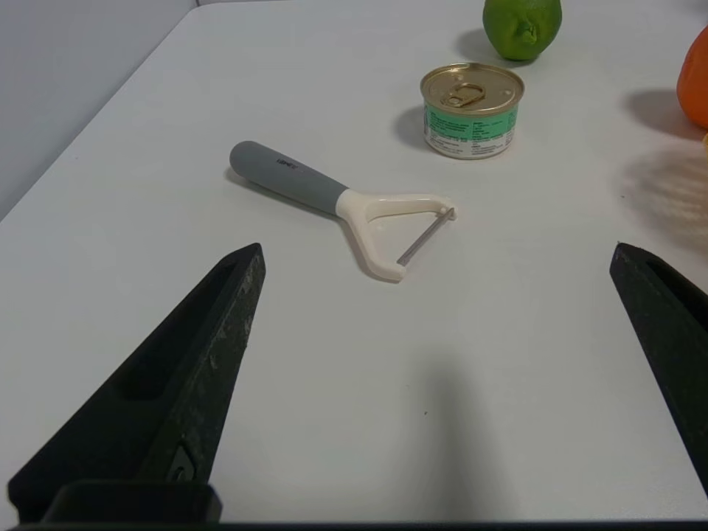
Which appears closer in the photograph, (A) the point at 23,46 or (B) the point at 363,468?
(B) the point at 363,468

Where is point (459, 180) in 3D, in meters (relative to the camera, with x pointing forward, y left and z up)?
(0.286, -0.065, 0.052)

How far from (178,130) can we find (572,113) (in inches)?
11.28

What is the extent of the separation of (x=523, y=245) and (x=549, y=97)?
0.17 meters

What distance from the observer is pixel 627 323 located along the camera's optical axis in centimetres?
20.1

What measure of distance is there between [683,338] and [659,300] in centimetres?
1.1

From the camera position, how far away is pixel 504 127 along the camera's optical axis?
289mm

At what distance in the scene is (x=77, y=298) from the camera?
0.25 meters

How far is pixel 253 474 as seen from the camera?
6.95 inches

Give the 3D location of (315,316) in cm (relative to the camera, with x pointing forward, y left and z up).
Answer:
(22.5, 1.7, -2.4)

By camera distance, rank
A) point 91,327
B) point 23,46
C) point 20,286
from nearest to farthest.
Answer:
point 91,327 → point 20,286 → point 23,46

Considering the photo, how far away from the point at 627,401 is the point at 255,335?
0.16m

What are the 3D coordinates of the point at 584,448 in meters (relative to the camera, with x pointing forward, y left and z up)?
(0.167, -0.085, -0.068)

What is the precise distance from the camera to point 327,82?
394 millimetres

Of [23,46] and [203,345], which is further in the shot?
[23,46]

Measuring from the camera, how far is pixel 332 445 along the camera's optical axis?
0.591 ft

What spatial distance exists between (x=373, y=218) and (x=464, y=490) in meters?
0.15

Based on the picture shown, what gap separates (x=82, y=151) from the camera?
0.35 metres

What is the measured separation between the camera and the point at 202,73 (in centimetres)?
42.7

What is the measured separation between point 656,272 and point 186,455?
10.3cm

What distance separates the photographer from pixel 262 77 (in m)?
0.41

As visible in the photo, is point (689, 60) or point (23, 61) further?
point (23, 61)

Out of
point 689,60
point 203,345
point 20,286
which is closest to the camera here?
point 203,345
